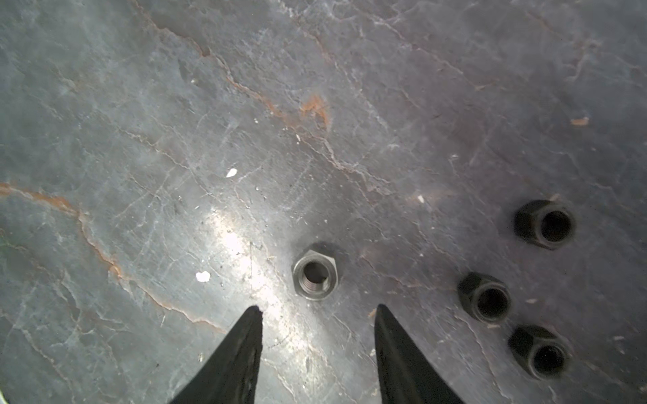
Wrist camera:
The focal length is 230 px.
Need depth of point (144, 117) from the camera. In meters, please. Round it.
0.13 meters.

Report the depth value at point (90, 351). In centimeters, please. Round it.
14 centimeters.

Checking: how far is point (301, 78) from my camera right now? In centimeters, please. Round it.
13 centimeters.

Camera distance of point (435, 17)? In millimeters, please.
121 millimeters.

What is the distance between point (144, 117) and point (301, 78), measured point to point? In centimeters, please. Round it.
9 centimeters.

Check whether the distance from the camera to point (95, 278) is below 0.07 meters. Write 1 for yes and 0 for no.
0

